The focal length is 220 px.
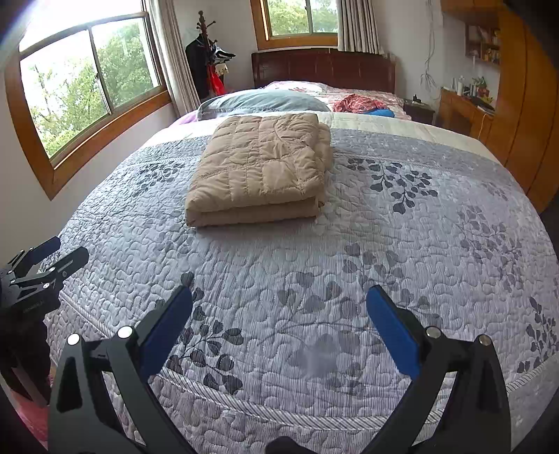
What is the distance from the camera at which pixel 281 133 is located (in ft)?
1.157

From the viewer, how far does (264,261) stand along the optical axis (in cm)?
28.7

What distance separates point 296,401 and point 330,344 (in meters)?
0.076

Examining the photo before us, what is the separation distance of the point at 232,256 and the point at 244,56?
2908 millimetres

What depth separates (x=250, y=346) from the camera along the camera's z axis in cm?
21.3

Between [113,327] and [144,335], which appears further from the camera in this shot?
[113,327]

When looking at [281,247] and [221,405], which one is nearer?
[221,405]

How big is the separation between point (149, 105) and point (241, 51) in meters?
1.520

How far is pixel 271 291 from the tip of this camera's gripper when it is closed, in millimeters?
135

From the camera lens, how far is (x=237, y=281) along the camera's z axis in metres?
0.270

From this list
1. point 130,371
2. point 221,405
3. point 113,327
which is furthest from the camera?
point 113,327

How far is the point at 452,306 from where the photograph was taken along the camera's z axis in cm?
19.8

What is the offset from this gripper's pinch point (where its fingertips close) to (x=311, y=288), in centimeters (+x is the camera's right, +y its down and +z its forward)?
(3.8, 3.7, 12.6)

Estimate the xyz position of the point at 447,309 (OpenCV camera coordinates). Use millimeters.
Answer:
(216, 104, 197)

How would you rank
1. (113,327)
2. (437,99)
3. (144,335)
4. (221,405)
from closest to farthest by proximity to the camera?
(144,335)
(221,405)
(113,327)
(437,99)

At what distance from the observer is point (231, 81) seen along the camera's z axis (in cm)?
232.0

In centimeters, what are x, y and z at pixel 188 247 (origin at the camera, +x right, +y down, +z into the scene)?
(-14.5, 3.0, 31.6)

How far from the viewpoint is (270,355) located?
8.09 inches

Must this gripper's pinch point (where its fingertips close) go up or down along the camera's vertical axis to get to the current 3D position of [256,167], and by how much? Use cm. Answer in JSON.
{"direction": "up", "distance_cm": 12.6}

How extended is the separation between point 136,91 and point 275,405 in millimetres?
2233

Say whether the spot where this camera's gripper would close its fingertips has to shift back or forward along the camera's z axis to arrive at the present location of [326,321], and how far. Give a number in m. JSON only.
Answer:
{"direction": "forward", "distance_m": 0.096}

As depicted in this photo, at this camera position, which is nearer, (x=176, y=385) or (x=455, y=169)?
(x=176, y=385)

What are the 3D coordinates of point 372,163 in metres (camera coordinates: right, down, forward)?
(0.201, -0.141, 0.414)

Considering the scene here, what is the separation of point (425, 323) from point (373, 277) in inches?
3.70

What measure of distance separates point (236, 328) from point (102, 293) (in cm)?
26.6

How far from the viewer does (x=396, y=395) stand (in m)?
0.149

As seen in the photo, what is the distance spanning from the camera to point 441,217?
0.295 meters
